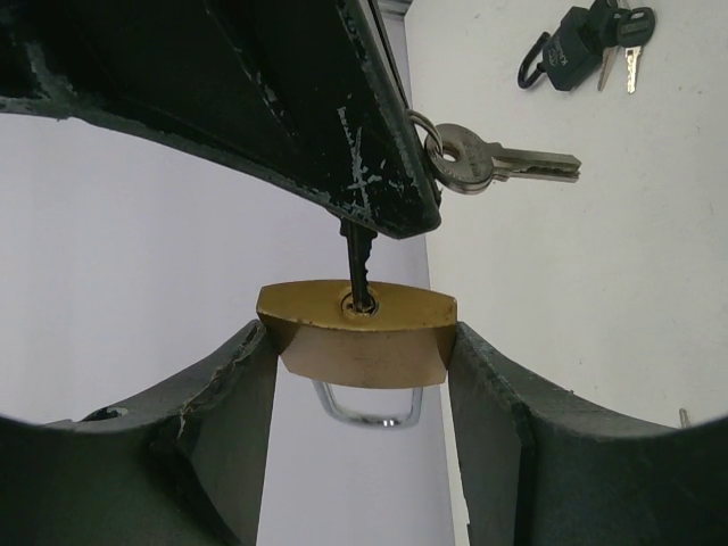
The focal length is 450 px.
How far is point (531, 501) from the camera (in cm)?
6.9
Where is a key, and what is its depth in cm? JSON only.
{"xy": [471, 164], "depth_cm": 10.7}
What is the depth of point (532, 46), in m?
0.48
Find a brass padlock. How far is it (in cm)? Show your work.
Position in the image: (395, 346)
Opposite edges: (267, 328), (453, 340)
Size in the image = √((453 - 267)² + (340 - 328)²) = 186 px
Physical size ≈ 5.5 cm
Distance from the camera = focal length · physical size / size in the image = 450 · 5.5 / 186 = 13.3 cm
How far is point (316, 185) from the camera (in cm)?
10.5
